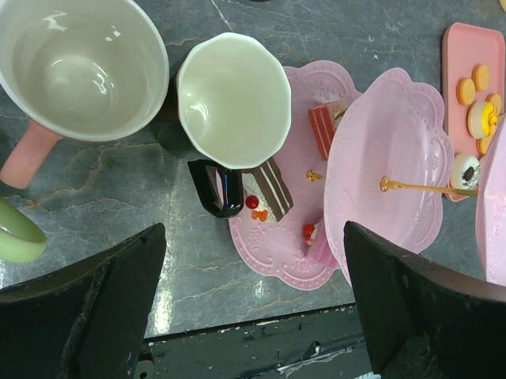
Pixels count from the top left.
<question>Which edge of the image, right or left, is the gripper closer to than the pale mug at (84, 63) is?</question>
<answer>right</answer>
<question>Looking through the wrist camera, on which side of the gripper would you not find the pale mug: right or left?</question>
<answer>right</answer>
